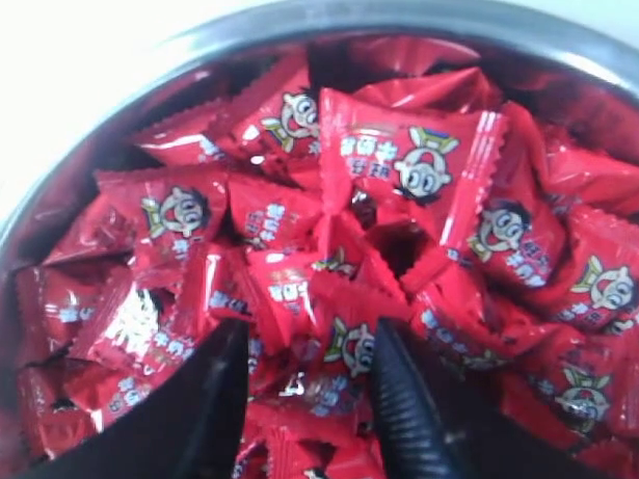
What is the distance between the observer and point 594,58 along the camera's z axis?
10.4 centimetres

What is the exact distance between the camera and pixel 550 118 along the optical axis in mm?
126

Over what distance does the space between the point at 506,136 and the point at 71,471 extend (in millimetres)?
107

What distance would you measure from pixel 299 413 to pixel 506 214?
0.241 feet

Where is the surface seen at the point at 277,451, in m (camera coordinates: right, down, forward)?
(-0.012, 0.061, 0.150)

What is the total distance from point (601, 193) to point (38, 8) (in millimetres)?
169

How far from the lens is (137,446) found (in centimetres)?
6.8

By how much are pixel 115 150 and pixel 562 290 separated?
0.122 m

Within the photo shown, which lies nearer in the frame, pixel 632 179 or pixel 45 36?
pixel 632 179

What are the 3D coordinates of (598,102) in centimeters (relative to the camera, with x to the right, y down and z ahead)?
(6.2, -3.1, 11.4)

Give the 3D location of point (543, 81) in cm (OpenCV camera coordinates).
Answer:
(5.1, -3.6, 11.6)

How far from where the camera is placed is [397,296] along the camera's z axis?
5.29 inches

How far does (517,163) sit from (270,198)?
0.062 metres

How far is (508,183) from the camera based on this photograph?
123 mm

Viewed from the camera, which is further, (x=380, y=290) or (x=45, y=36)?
(x=45, y=36)

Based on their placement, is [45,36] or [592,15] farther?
[45,36]

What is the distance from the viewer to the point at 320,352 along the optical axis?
0.131 m

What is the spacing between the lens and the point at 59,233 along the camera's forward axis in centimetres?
14.6

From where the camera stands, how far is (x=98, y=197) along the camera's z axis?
0.137 metres

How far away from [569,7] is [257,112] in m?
0.087

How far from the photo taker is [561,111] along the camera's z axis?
4.90 inches
